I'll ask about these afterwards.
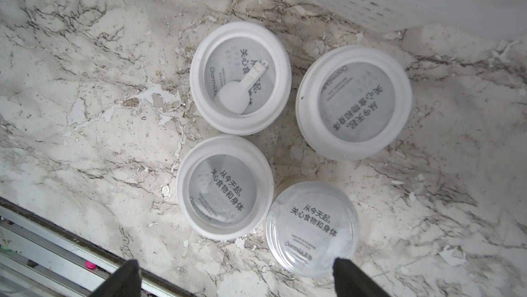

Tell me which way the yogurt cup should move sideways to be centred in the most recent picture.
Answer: left
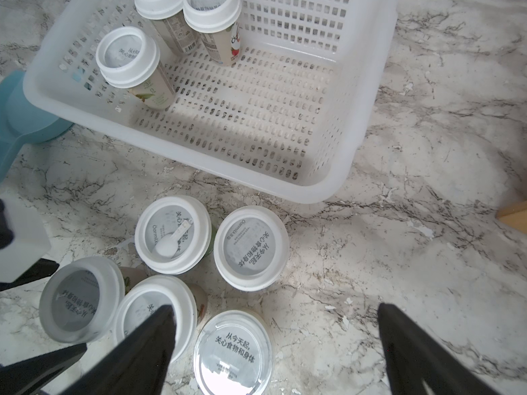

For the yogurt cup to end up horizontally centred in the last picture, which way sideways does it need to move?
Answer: right
